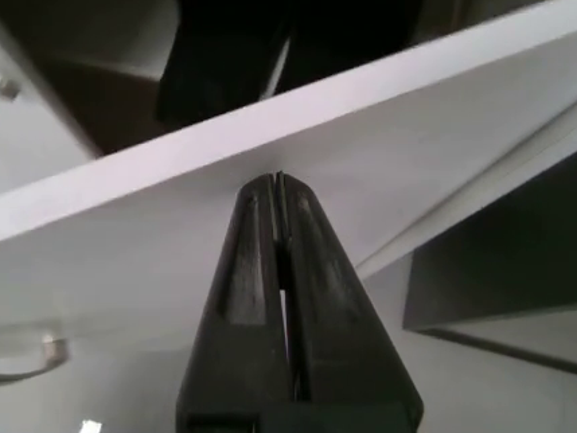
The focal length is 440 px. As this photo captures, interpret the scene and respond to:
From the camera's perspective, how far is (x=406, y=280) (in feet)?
3.356

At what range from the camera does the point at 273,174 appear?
0.581ft

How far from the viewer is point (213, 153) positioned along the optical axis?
0.488 ft

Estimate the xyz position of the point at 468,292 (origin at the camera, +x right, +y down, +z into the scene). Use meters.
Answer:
(0.286, 0.122, 0.737)

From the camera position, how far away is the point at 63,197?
0.490 feet

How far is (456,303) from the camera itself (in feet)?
2.521

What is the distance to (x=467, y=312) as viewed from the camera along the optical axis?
726 millimetres

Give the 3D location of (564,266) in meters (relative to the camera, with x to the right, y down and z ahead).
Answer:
(0.306, 0.056, 0.523)

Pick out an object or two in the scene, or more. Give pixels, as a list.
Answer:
- open door (218, 227)

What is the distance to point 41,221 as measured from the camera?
0.486 ft

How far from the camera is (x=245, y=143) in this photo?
149mm
